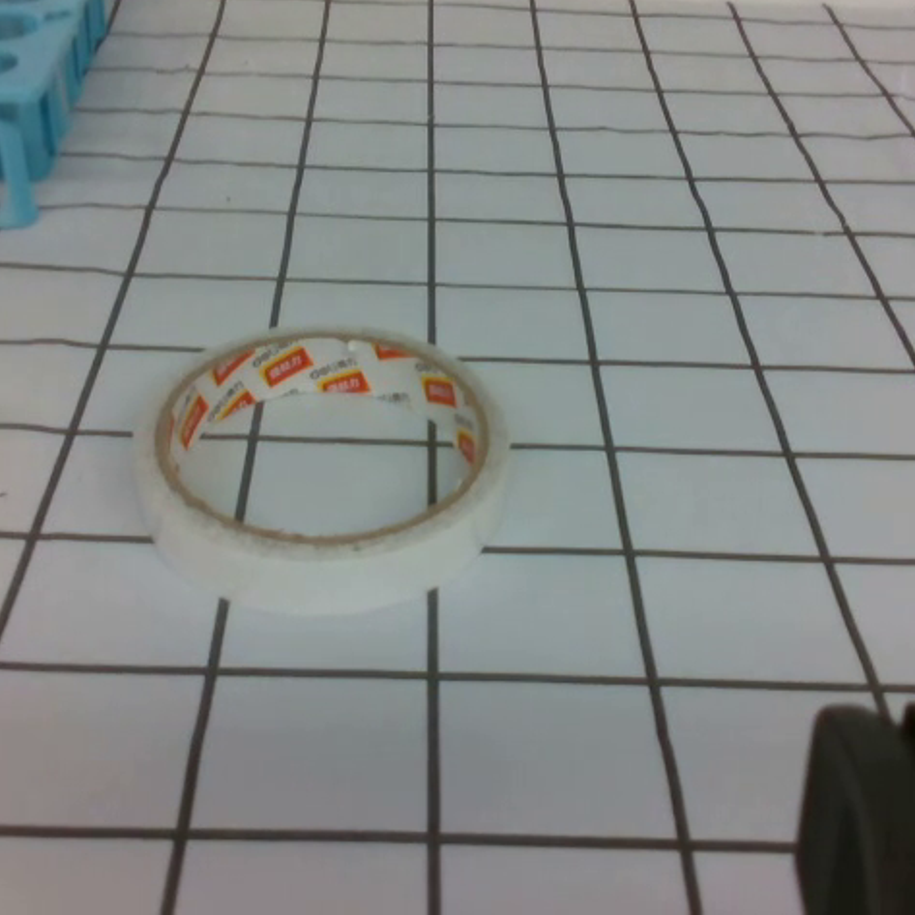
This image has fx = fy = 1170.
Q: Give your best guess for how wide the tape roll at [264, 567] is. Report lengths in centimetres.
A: 9.5
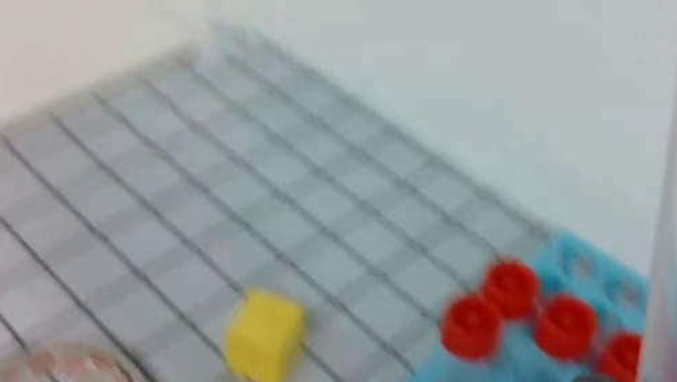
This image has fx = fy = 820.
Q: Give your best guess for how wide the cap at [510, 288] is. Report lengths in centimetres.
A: 2.7
